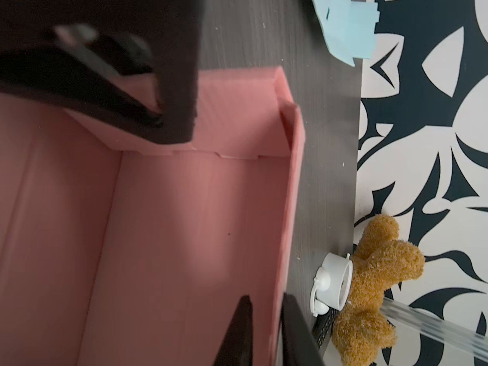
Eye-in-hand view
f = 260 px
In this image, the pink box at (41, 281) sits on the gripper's left.
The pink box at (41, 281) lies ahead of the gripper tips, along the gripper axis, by 0.021 m.
